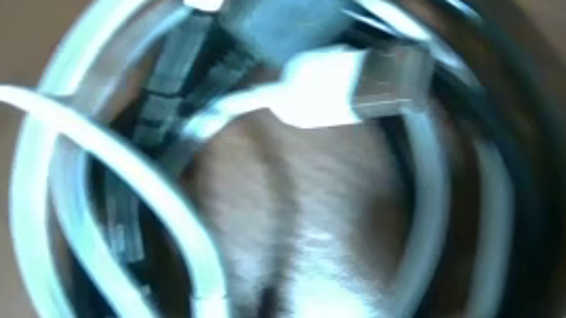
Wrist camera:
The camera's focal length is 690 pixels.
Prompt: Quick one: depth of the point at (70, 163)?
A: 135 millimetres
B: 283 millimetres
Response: A: 135 millimetres

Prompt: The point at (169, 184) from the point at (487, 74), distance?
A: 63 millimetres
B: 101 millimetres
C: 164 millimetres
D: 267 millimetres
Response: A: 63 millimetres

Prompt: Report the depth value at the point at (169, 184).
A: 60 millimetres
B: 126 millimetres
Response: B: 126 millimetres

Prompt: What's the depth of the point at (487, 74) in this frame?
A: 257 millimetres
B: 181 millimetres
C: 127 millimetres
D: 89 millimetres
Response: C: 127 millimetres

